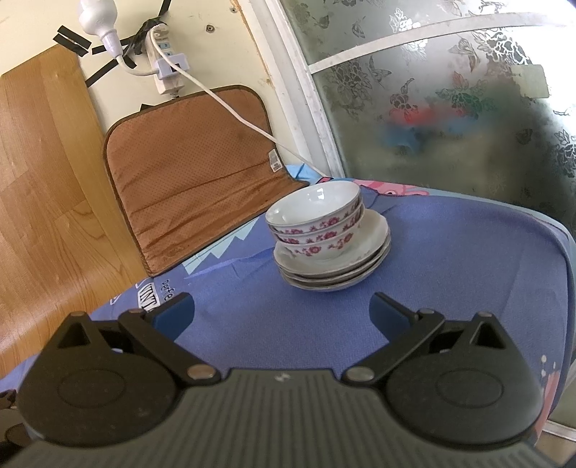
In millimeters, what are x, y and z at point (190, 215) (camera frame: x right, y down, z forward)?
(-178, -29, 516)

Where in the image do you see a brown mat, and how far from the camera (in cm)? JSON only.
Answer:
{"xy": [191, 173], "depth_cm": 50.3}

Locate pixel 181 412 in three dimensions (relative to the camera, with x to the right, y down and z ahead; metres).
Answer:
(-0.019, 0.036, 0.041)

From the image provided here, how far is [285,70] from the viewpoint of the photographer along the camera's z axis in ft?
1.823

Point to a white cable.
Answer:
[202,86]

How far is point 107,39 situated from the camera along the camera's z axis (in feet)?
0.994

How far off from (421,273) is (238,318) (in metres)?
0.174

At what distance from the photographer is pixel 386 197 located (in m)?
0.350

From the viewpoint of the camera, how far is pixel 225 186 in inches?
21.73

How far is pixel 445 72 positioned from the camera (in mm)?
313

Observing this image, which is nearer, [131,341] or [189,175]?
[131,341]

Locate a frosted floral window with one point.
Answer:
[450,101]

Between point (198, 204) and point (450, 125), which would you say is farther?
point (198, 204)

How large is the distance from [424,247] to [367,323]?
0.102 meters

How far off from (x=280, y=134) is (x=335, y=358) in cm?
55.8

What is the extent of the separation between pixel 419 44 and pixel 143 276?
650 millimetres

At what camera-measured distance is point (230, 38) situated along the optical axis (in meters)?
0.509

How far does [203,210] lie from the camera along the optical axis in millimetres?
526

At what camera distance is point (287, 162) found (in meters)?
0.641
